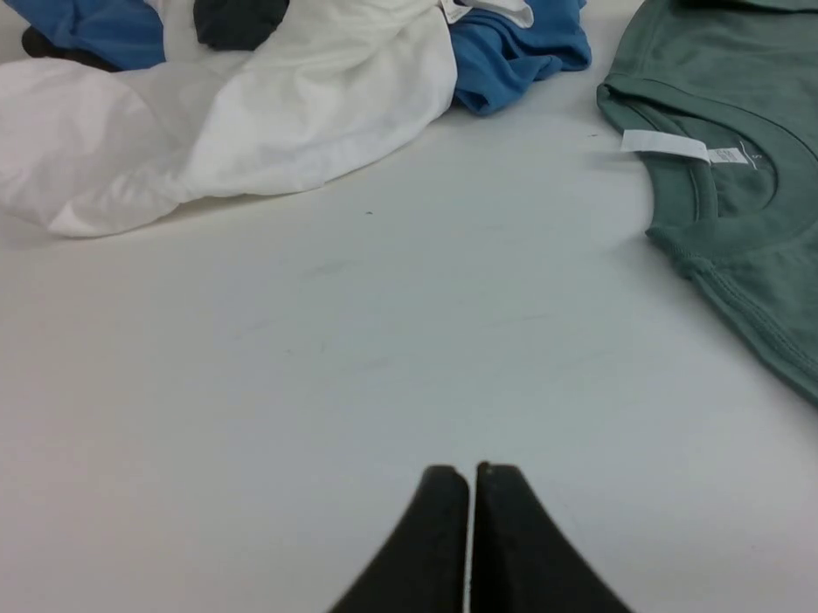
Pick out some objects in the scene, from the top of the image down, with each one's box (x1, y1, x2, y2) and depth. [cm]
1. blue cloth: [450, 0, 592, 115]; 48.9 cm
2. black cloth: [21, 27, 121, 72]; 58.5 cm

